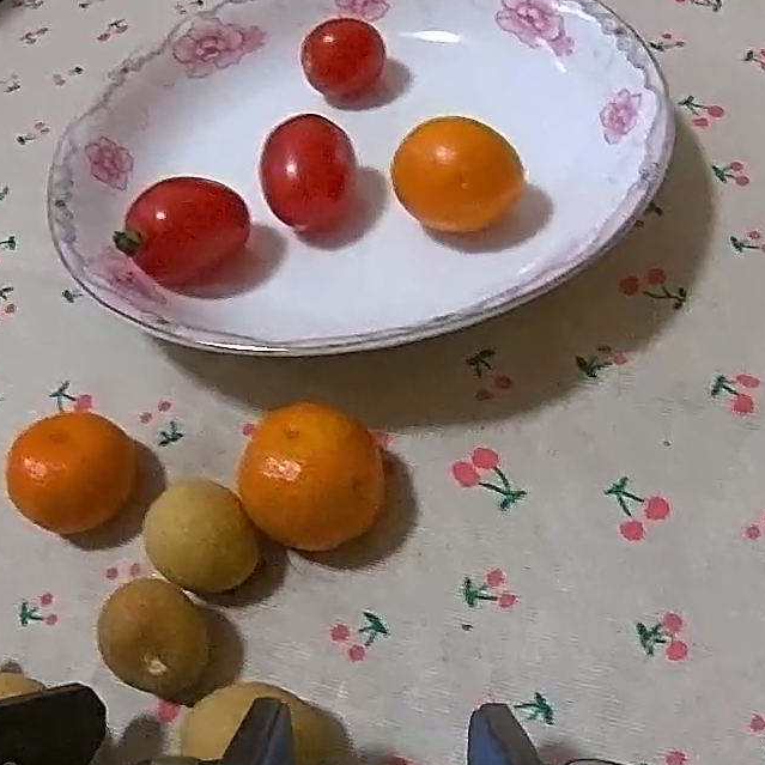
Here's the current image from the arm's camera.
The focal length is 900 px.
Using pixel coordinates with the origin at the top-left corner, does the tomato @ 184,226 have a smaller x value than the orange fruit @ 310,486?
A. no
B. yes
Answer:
B. yes
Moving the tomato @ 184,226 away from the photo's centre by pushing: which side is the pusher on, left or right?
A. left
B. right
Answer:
B. right
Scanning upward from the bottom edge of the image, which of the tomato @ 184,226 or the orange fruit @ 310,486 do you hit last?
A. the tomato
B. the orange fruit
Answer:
A. the tomato
